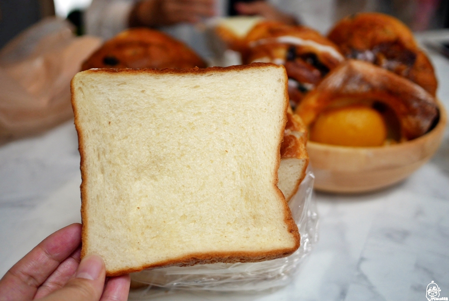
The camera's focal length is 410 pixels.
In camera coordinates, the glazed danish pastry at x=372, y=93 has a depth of 38.4 centimeters.
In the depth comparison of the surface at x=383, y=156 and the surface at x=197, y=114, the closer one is the surface at x=197, y=114.
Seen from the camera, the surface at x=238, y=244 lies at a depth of 29.5 centimeters.
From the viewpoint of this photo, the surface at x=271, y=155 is 30.6 centimeters away.
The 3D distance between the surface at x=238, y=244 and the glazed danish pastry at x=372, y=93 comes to 19.7 centimeters.
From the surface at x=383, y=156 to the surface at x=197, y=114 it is 18.0 centimeters.
